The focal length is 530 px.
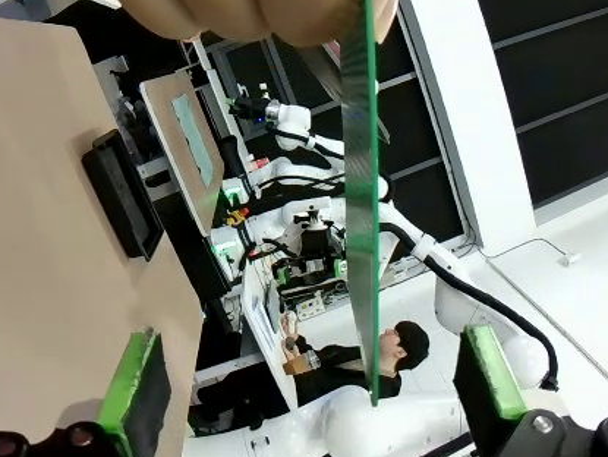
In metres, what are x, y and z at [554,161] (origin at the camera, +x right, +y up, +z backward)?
(2.607, 0.665, -5.078)

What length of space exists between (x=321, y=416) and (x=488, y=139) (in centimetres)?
435.7

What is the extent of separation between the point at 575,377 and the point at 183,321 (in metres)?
3.246

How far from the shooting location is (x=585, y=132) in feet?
16.425

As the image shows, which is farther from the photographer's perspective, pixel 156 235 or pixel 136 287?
pixel 156 235

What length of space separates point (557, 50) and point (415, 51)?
60.23 inches

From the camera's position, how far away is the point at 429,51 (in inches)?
173.87

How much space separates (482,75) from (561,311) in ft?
7.293

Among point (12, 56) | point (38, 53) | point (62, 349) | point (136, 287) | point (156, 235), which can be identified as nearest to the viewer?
point (62, 349)

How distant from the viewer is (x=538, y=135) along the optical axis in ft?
16.262

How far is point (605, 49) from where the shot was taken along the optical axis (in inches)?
185.42

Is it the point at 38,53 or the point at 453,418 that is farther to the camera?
the point at 453,418

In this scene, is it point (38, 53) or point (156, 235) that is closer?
point (38, 53)

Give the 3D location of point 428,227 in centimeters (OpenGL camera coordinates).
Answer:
(125.2, 0.0, -525.0)

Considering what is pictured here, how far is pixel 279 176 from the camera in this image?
265.3 centimetres

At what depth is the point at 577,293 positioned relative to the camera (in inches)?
156.70

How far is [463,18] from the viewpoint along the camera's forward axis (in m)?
4.348

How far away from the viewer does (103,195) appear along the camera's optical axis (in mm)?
707

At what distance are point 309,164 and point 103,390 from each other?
86.39 inches

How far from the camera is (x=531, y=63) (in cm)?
469.7

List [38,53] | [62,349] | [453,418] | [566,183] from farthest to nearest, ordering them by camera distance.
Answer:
[566,183]
[453,418]
[38,53]
[62,349]

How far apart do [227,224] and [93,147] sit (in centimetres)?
141.8

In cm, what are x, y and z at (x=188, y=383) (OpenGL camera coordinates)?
(-18.0, -24.2, -79.2)
